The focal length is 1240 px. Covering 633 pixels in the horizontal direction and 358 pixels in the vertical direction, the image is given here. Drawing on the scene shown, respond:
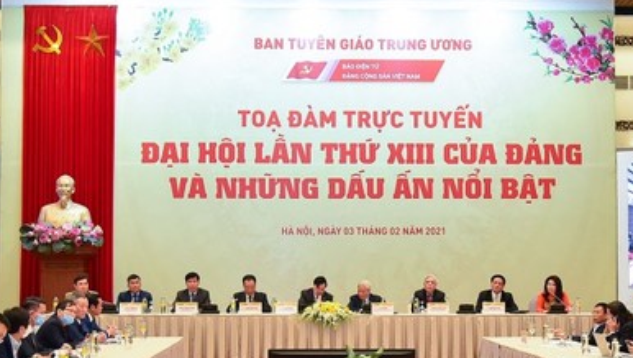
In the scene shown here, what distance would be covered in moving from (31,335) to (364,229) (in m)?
5.79

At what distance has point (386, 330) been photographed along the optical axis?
501 inches

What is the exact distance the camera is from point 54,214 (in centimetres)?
1426

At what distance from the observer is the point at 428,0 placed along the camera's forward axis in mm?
14962

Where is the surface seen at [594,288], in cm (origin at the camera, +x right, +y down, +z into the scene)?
(335, 131, 1482)

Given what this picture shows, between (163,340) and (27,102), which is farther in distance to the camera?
(27,102)

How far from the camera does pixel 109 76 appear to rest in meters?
14.8

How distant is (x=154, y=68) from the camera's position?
14.8 m

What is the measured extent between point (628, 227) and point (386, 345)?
13.3ft

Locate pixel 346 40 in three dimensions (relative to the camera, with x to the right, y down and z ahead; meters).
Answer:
(0.37, -1.67, 14.95)

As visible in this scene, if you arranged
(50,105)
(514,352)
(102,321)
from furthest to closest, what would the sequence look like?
1. (50,105)
2. (102,321)
3. (514,352)

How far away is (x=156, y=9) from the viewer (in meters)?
14.9

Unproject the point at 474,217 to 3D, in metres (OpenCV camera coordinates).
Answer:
(1.91, 0.46, 14.87)

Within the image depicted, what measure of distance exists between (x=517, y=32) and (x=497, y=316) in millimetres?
3862

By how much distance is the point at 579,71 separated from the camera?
1494 cm

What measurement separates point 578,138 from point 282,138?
356 centimetres

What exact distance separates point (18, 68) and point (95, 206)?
1.89 metres

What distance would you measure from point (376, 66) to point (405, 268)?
2.45m

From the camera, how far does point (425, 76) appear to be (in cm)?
1494

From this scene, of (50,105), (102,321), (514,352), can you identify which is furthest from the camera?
(50,105)

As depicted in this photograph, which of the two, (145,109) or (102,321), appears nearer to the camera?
(102,321)

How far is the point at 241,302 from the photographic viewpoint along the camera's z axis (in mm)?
13187

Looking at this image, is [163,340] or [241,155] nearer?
[163,340]
